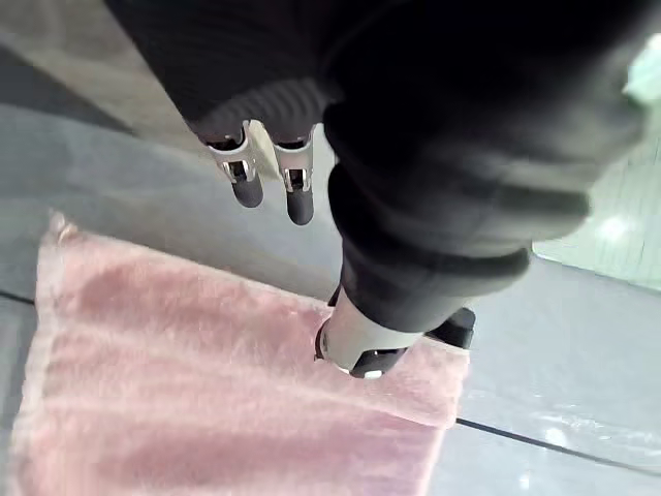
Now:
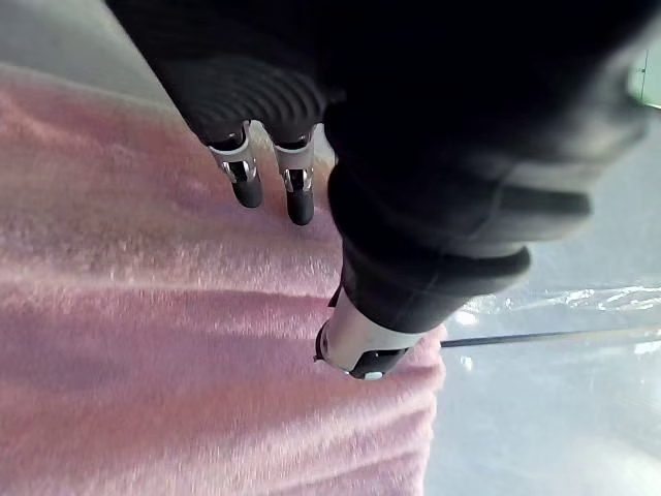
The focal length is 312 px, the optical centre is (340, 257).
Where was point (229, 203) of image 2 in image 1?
hidden
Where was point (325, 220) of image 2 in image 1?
hidden
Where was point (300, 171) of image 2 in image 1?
on the gripper
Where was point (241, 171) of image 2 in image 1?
on the gripper
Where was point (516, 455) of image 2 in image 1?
out of view
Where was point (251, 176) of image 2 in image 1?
on the gripper
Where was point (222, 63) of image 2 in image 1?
on the gripper
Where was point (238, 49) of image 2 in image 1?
on the gripper
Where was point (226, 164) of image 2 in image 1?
on the gripper
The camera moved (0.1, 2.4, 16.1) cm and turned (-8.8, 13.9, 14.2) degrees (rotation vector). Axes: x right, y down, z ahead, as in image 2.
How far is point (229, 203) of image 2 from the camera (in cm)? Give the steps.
Match in image 1: hidden, so can't triangulate
Estimated depth ≈ 17.2 cm
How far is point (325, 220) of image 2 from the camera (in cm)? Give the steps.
Match in image 1: hidden, so can't triangulate
Estimated depth ≈ 18.5 cm
